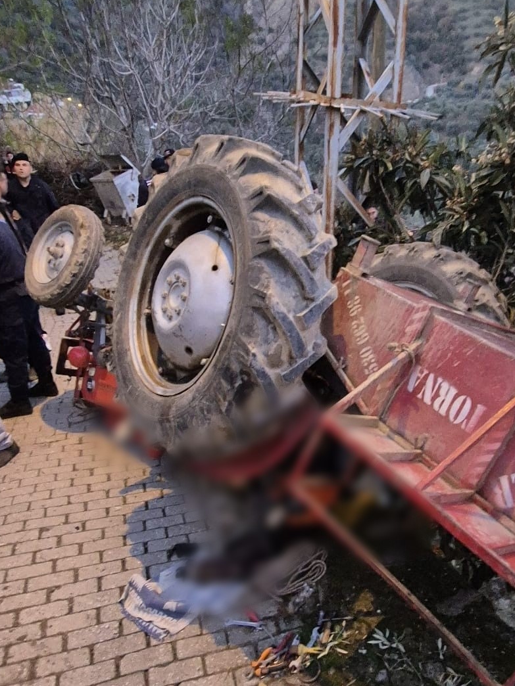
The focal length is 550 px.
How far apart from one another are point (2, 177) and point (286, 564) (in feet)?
21.6

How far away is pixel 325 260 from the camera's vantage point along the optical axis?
273cm

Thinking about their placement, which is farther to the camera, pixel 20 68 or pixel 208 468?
pixel 20 68

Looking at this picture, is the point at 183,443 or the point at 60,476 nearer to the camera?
the point at 183,443

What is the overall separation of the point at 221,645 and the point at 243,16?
18558 millimetres

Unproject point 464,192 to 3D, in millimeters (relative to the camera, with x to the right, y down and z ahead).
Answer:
(1836, -1287, 5004)

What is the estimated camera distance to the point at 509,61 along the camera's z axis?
188 inches

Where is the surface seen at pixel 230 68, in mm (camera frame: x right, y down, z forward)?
(-745, -8139, 18133)

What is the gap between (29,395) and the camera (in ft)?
18.8

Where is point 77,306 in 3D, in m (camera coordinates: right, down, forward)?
(-1.42, -0.25, 4.55)

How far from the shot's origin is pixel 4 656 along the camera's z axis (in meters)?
2.94

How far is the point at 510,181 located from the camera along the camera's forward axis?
15.6 feet

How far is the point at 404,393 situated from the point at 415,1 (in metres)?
37.7

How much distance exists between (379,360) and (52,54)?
52.0ft

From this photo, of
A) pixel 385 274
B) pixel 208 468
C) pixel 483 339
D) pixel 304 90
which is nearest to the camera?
pixel 208 468

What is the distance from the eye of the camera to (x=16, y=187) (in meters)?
7.46

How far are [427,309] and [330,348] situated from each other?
0.87m

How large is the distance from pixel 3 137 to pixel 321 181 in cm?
1452

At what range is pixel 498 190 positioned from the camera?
487 cm

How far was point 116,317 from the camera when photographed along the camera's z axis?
304cm

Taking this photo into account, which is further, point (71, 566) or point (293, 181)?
point (71, 566)

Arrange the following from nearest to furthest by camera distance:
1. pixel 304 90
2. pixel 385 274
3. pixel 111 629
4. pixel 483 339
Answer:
1. pixel 483 339
2. pixel 111 629
3. pixel 385 274
4. pixel 304 90

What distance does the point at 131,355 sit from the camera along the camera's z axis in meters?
2.77
